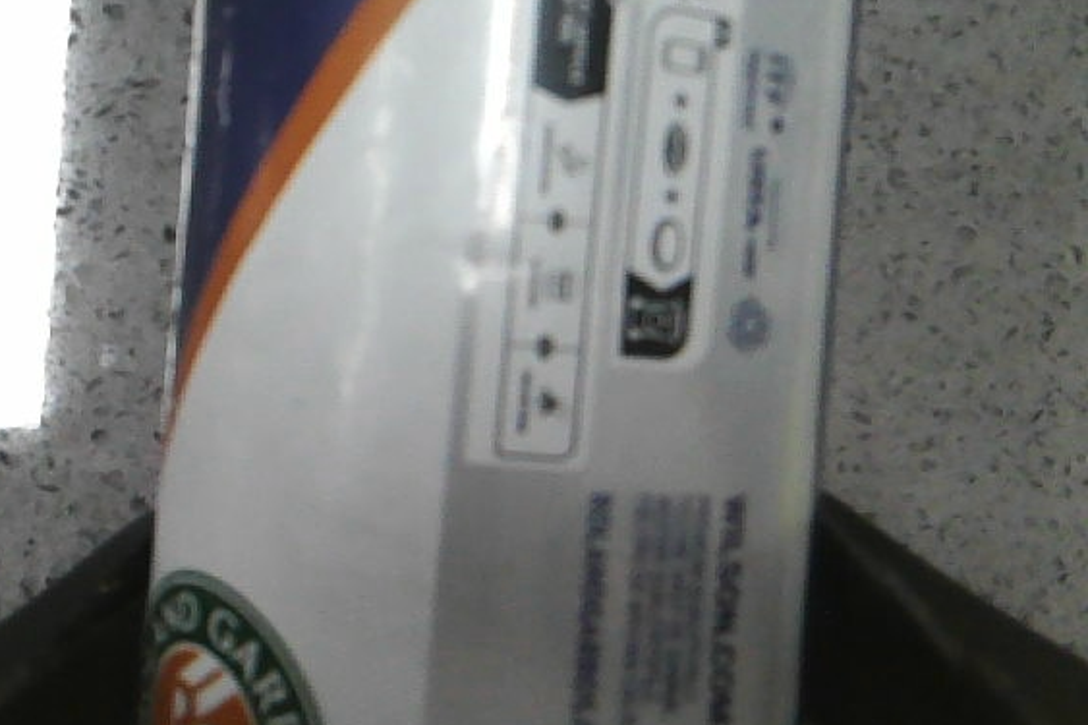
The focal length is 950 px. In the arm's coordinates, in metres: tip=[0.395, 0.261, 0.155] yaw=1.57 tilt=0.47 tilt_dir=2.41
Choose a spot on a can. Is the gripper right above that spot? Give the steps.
Can: at (484, 497)
Going straight down, the gripper lands at: (487, 571)
Offset right in the picture ≈ -0.014 m
Offset up in the picture ≈ 0.018 m
Picture right, in the arm's axes = (cos(yaw), sin(yaw)) = (cos(1.57), sin(1.57)) = (0.001, 1.000)
Picture up, in the arm's axes = (-sin(yaw), cos(yaw)) = (-1.000, 0.001)
Move = offset right × picture right + offset up × picture up = -0.014 × (0.001, 1.000) + 0.018 × (-1.000, 0.001) = (-0.018, -0.014) m
New position = tip + move = (0.395, 0.261) + (-0.018, -0.014) = (0.377, 0.247) m
Distance to move = √((-0.018)² + (-0.014)²) = 0.023 m
Lined up (within 0.02 m)? 0.023 ≥ 0.02, so no
